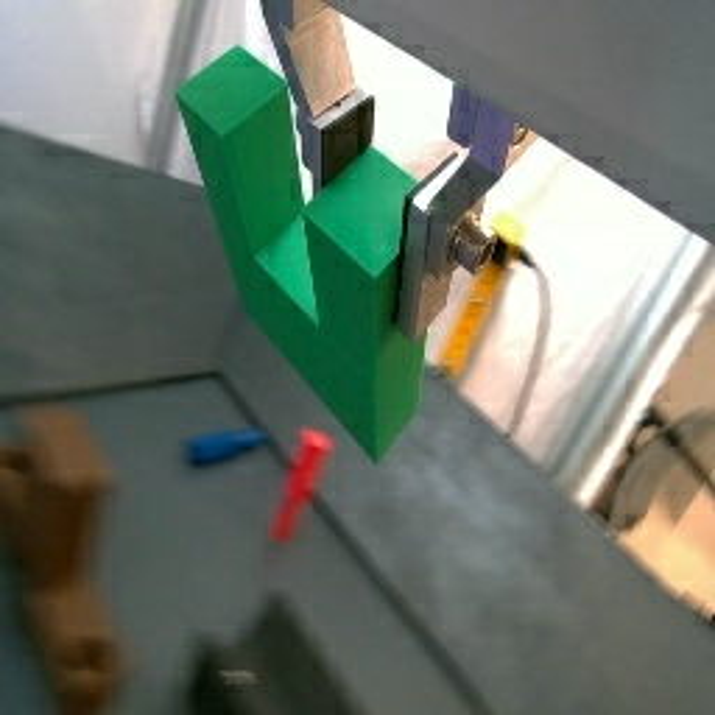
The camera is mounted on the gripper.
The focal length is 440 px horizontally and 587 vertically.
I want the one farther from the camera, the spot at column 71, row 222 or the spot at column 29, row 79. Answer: the spot at column 29, row 79
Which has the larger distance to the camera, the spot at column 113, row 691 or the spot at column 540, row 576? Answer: the spot at column 540, row 576
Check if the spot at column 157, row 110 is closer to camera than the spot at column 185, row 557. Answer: no
